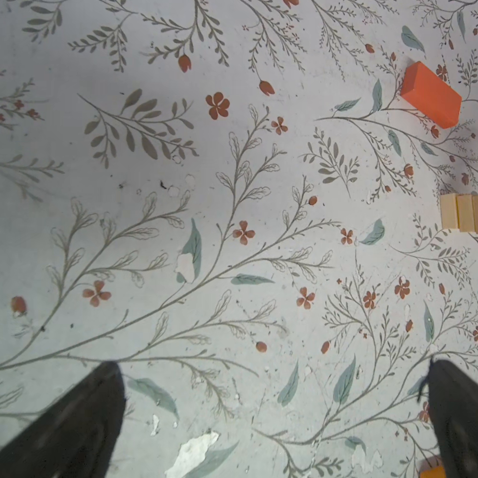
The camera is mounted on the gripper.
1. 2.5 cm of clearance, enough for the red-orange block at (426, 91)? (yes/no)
no
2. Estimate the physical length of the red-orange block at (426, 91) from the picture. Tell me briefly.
The span of the red-orange block at (426, 91) along its longest direction is 6.5 cm.
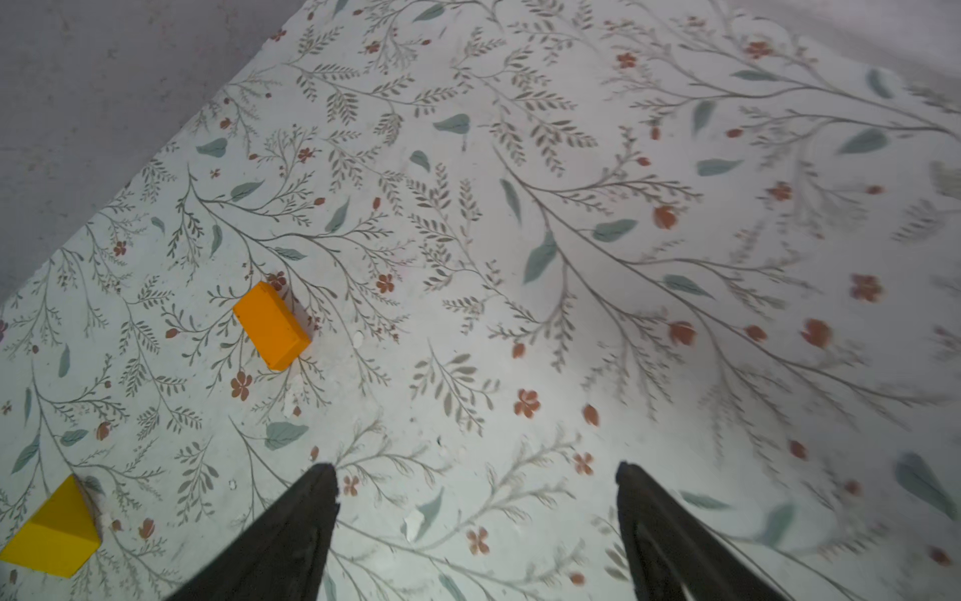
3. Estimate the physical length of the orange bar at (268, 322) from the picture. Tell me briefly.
The span of the orange bar at (268, 322) along its longest direction is 6.0 cm.
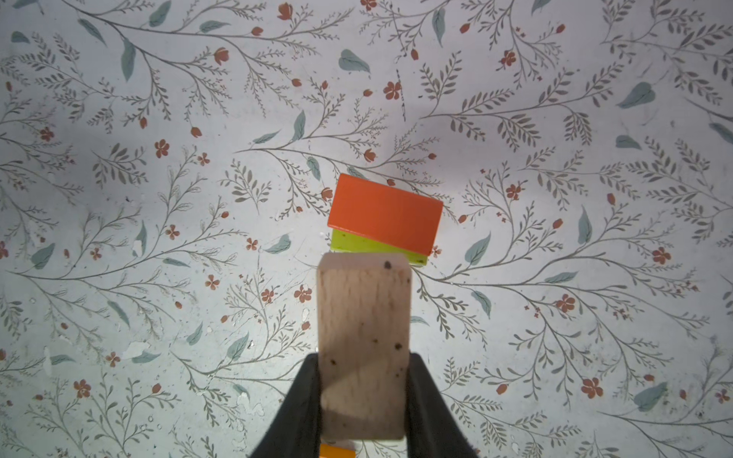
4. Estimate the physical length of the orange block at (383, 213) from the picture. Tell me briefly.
The span of the orange block at (383, 213) along its longest direction is 5.8 cm.
